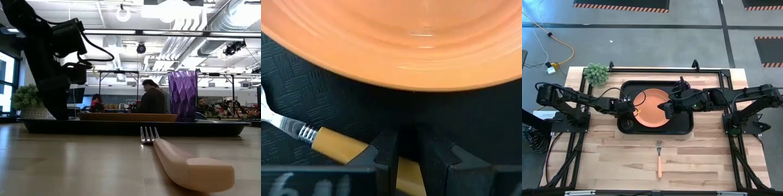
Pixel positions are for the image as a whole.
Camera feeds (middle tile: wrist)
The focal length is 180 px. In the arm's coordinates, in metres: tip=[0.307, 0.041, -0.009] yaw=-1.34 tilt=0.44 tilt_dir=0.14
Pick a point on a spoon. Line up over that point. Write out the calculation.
Spoon: pixel (283, 128)
Spot straight below the gripper: (408, 130)
Offset right in the image ≈ -0.074 m
Offset up in the image ≈ 0.002 m
Image right, in the arm's axes = (cos(yaw), sin(yaw)) = (cos(-1.34), sin(-1.34)) = (0.229, -0.973)
Image up, in the arm's axes = (-sin(yaw), cos(yaw)) = (0.973, 0.229)
Move = offset right × image right + offset up × image up = -0.074 × (0.229, -0.973) + 0.002 × (0.973, 0.229) = (-0.015, 0.072) m
Goal = tip + move = (0.307, 0.041) + (-0.015, 0.072) = (0.292, 0.113) m
Distance to move = √((-0.015)² + 0.072²) = 0.074 m
Lined up to begin with (within 0.02 m)? 0.074 ≥ 0.02, so no
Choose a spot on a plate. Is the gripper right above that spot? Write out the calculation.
Plate: pixel (408, 40)
Spot straight below the gripper: (408, 130)
Offset right in the image ≈ -0.001 m
Offset up in the image ≈ 0.054 m
Image right, in the arm's axes = (cos(yaw), sin(yaw)) = (cos(-1.34), sin(-1.34)) = (0.229, -0.973)
Image up, in the arm's axes = (-sin(yaw), cos(yaw)) = (0.973, 0.229)
Move = offset right × image right + offset up × image up = -0.001 × (0.229, -0.973) + 0.054 × (0.973, 0.229) = (0.052, 0.013) m
Goal = tip + move = (0.307, 0.041) + (0.052, 0.013) = (0.359, 0.054) m
Distance to move = √(0.052² + 0.013²) = 0.054 m
Lined up (within 0.02 m)? 0.054 ≥ 0.02, so no
